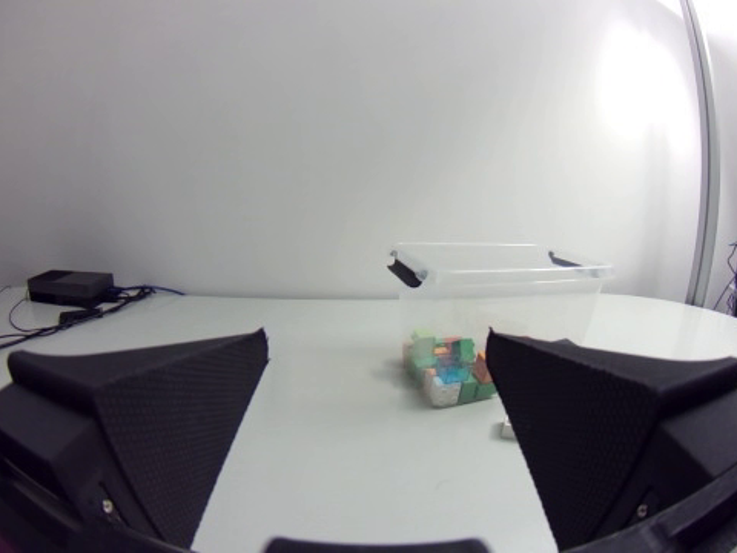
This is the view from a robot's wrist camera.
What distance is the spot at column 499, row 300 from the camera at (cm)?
Maybe 36.2 cm.
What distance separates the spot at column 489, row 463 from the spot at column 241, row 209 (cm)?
Close to 69.4 cm.
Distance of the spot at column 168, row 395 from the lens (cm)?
About 5.8 cm from the camera.
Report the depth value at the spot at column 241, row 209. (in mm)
I'd say 746 mm.
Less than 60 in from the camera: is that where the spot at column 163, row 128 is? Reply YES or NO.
YES
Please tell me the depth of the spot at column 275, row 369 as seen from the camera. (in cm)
47.6 cm or so.
